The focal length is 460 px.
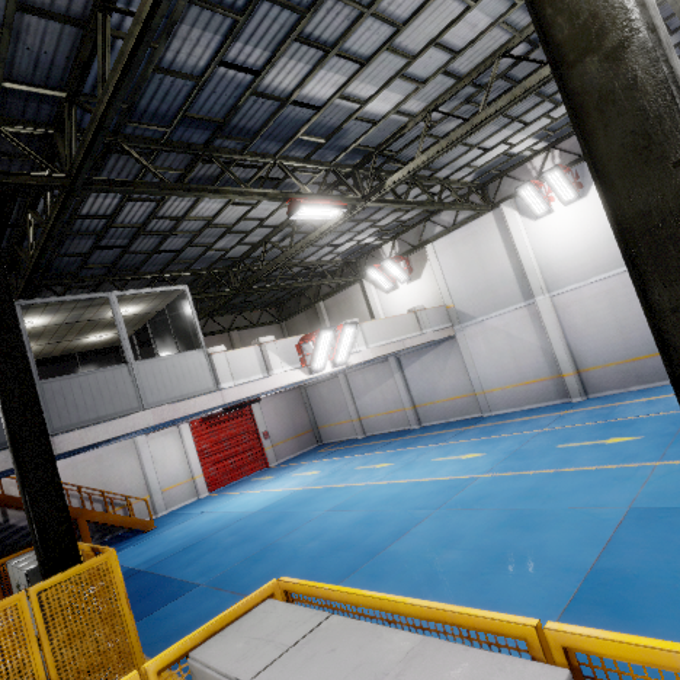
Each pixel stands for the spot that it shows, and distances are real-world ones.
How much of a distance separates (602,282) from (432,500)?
10294mm

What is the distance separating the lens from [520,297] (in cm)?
1827

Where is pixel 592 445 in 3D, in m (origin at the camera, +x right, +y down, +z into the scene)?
(6.27, 2.61, 11.56)

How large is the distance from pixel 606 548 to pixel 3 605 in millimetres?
7805

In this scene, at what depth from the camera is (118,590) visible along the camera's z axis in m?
6.14

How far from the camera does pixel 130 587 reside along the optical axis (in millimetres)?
12201

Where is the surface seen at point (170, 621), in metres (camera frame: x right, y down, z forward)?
(-3.32, 5.51, 9.16)

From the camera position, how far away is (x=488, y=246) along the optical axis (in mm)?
18832

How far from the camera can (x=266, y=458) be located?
2614 centimetres

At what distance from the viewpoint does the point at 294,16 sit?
7.39m

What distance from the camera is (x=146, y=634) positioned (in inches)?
351

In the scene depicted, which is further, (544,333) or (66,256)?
(544,333)

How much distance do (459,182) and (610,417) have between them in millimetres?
9639

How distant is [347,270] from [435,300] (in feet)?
17.9

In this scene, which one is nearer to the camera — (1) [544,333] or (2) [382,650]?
(2) [382,650]

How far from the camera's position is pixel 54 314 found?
1138cm

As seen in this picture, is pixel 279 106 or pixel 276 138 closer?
pixel 279 106

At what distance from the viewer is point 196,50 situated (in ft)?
24.4

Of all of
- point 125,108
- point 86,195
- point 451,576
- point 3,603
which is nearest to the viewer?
point 3,603

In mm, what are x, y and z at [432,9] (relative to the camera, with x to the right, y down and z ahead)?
(1631, -5852, 8183)

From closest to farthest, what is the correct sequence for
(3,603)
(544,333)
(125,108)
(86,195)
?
(3,603) → (125,108) → (86,195) → (544,333)

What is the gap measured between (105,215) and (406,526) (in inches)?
408

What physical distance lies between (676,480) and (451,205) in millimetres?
11179
